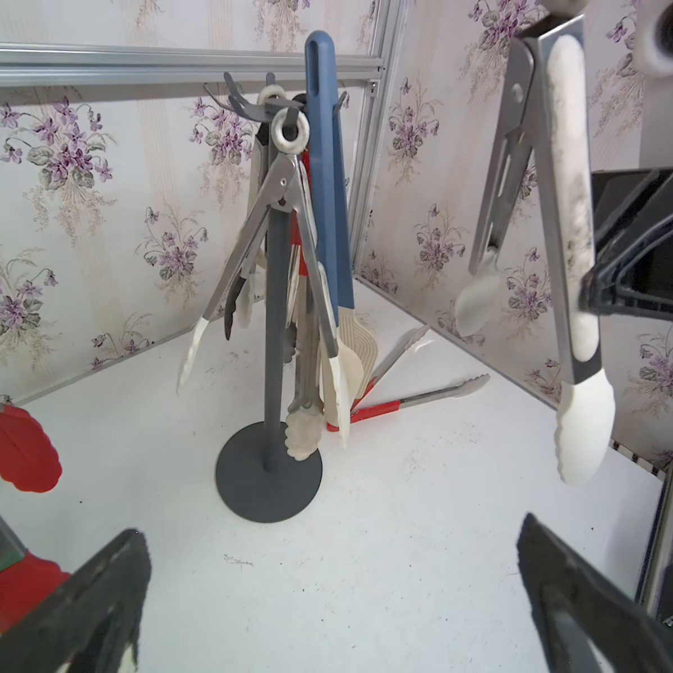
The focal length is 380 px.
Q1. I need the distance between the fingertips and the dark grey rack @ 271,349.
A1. 291 mm

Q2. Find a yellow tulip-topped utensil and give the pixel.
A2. I can't spot any yellow tulip-topped utensil.

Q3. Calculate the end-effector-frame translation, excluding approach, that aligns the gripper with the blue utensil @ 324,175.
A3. Left: 7 mm and up: 62 mm

